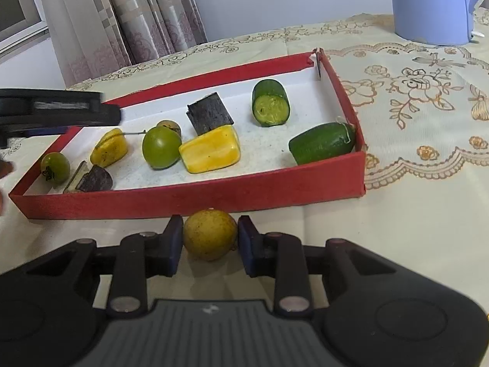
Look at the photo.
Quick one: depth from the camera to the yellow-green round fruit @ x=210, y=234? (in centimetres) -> 13.1 cm, roughly.
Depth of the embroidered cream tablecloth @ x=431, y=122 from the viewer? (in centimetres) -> The depth is 19.3 cm.
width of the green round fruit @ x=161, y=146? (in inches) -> About 1.3 in across.
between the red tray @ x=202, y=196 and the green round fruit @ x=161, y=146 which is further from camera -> It's the green round fruit.
